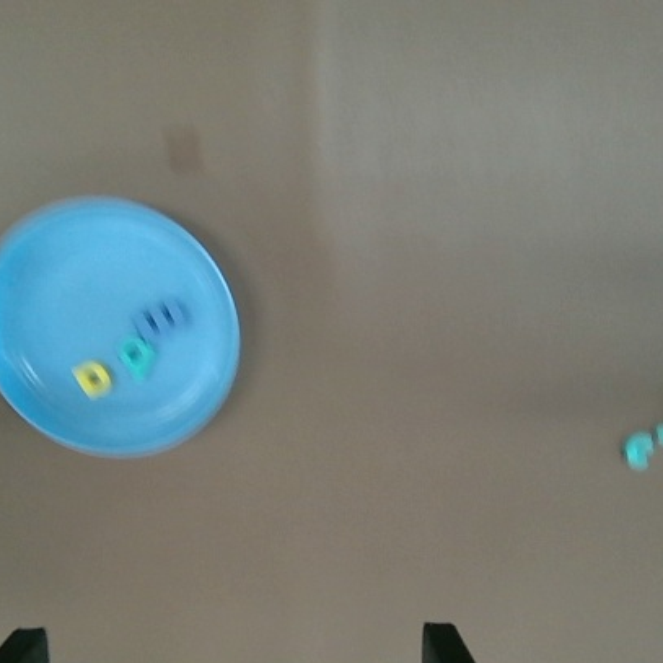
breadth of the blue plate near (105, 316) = 20.3 cm.
